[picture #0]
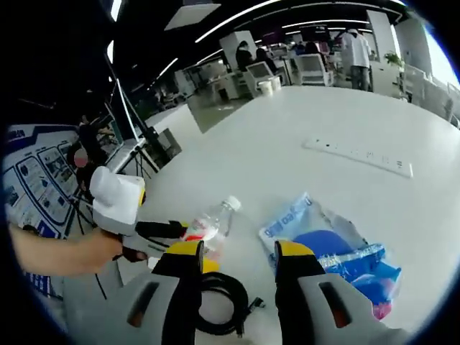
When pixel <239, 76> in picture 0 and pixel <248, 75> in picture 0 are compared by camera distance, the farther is pixel <239, 76> in picture 0.
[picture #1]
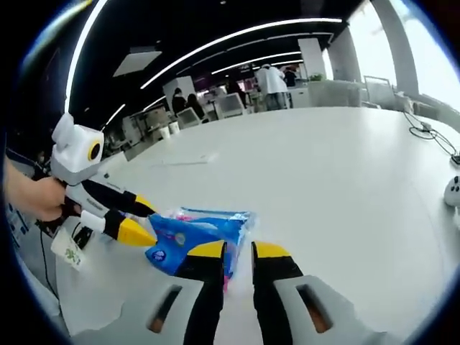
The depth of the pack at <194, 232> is 15.6 centimeters.
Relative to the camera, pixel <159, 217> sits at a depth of 17.0 centimeters.
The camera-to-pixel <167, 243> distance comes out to 16.9 centimeters.
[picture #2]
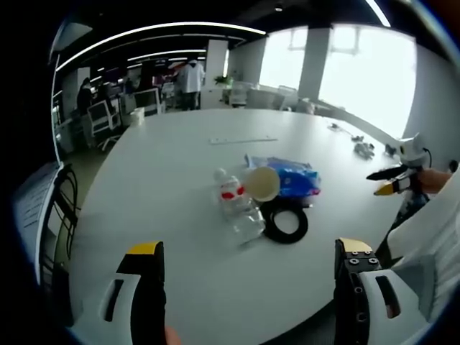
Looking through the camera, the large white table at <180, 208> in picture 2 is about 30.0 centimeters away.
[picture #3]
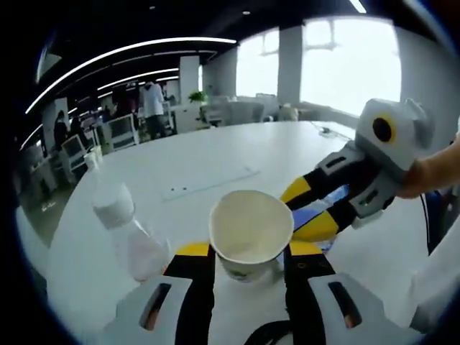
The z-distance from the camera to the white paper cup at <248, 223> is 13.5 centimeters.
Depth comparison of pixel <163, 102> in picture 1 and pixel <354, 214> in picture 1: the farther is pixel <163, 102> in picture 1.
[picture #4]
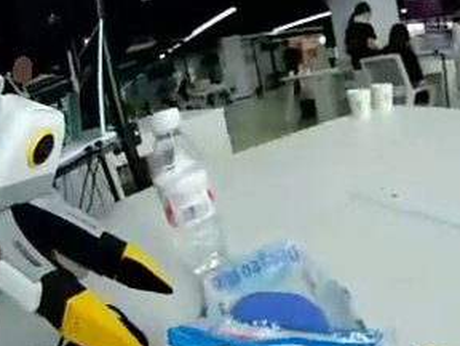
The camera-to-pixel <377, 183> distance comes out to 46.6 centimeters.
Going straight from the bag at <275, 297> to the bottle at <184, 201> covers 13.2 centimeters.
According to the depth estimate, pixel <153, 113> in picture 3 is 200.8 centimeters from the camera.
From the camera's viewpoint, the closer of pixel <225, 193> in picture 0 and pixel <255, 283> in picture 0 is pixel <255, 283> in picture 0.
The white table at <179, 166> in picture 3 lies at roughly 48.2 centimeters from the camera.
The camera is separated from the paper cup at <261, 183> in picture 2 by 29.5 centimeters.
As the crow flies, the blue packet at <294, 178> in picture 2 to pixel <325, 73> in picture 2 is 288.4 centimeters.
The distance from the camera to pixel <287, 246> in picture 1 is 14.3 centimeters.
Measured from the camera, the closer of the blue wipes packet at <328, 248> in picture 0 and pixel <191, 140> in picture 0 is the blue wipes packet at <328, 248> in picture 0.
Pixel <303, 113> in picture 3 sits 201.8 centimeters from the camera.
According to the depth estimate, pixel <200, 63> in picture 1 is 437.3 centimeters from the camera.
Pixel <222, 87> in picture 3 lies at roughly 438.1 centimeters from the camera.
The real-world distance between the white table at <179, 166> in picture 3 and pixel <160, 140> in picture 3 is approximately 42.3 centimeters.
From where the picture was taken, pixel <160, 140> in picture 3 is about 75.6 centimeters away.
